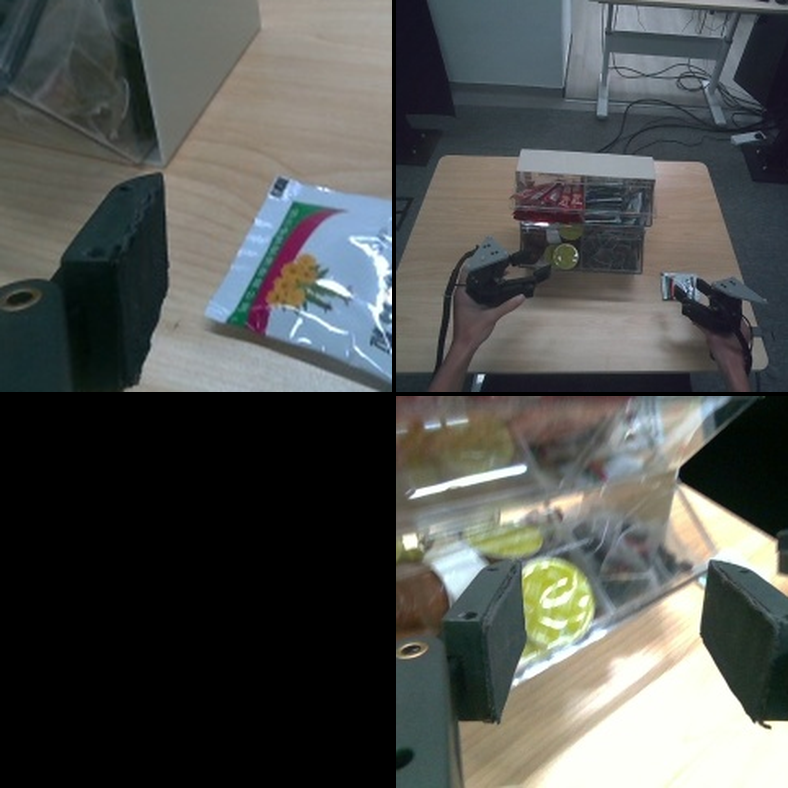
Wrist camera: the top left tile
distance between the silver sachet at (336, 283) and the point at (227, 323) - 0.040 m
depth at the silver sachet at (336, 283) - 0.156 m
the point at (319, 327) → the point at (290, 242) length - 0.034 m
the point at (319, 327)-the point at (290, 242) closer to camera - the point at (319, 327)
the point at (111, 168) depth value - 0.232 m
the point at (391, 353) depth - 0.139 m
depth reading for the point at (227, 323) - 0.164 m
